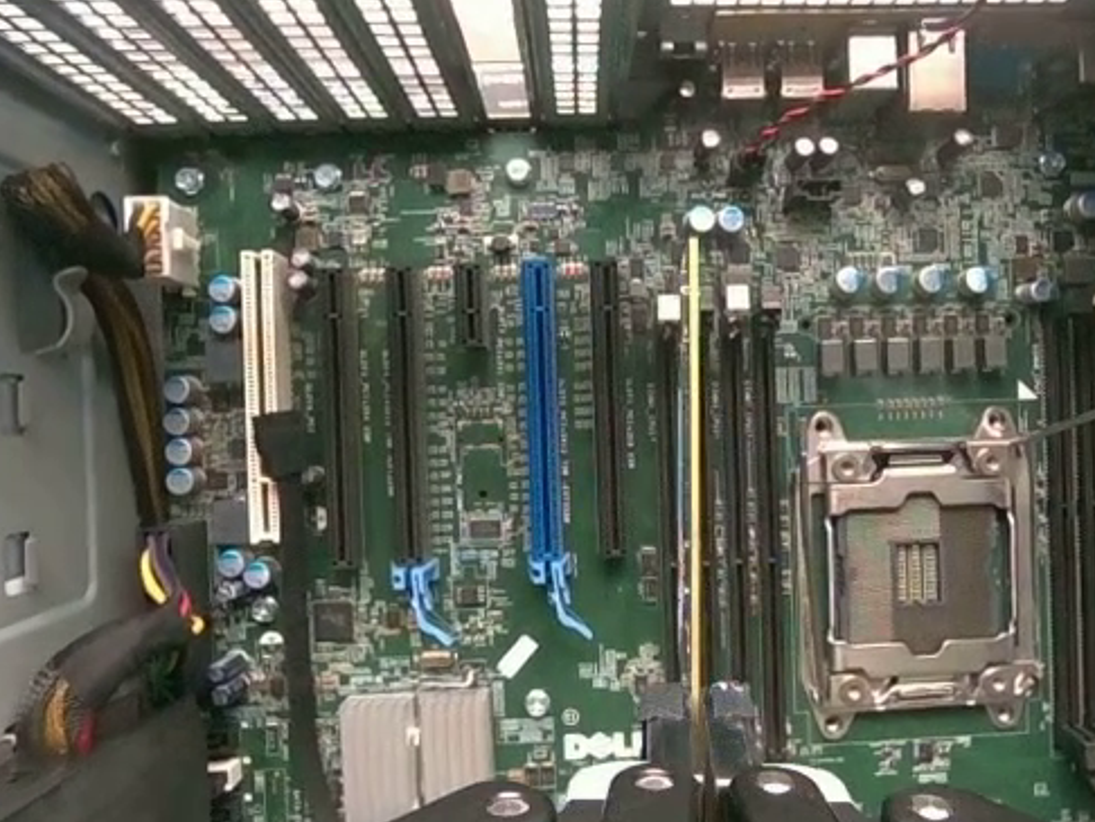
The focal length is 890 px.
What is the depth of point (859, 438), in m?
0.283
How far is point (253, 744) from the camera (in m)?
0.274
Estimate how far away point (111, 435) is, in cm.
25.5
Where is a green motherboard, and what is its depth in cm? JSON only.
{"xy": [483, 514], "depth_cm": 27.7}
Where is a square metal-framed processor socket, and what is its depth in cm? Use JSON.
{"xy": [918, 573], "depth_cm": 28.2}
